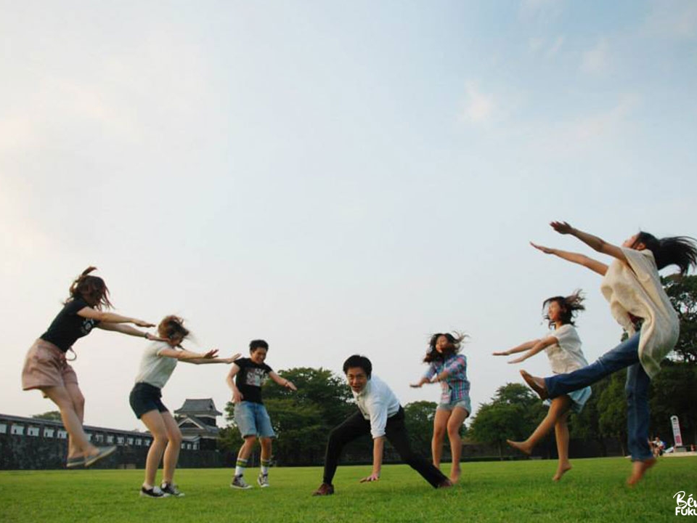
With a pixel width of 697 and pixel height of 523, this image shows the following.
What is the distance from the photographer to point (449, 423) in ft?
25.0

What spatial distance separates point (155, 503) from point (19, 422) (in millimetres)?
37525

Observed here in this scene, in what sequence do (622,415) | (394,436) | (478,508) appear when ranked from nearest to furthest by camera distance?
1. (478,508)
2. (394,436)
3. (622,415)

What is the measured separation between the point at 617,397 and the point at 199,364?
50.8 m

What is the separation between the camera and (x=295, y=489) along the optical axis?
803cm

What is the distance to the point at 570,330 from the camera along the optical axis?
695 centimetres

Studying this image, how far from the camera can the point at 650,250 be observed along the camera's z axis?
544 cm

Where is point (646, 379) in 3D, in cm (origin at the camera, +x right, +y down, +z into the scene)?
(273, 108, 518)

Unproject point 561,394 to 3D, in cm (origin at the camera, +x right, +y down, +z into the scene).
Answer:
(206, 128, 545)

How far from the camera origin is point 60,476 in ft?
51.6

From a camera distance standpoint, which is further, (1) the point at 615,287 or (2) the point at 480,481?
(2) the point at 480,481

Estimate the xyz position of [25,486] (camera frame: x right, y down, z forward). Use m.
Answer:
(-5.79, 4.03, 9.92)

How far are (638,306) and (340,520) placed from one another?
3.28 metres

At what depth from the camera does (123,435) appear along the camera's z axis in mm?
48076

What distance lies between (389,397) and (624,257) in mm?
2978

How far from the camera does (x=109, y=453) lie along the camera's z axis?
19.0 feet

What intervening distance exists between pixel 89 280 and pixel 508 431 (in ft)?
246

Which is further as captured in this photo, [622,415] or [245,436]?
[622,415]

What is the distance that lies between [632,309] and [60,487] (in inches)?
363

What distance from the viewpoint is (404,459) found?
19.5 ft

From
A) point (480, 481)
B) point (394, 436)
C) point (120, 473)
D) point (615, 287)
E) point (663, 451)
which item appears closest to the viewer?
point (615, 287)

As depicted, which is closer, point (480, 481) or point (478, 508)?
point (478, 508)

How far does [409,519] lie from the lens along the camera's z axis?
13.1 ft
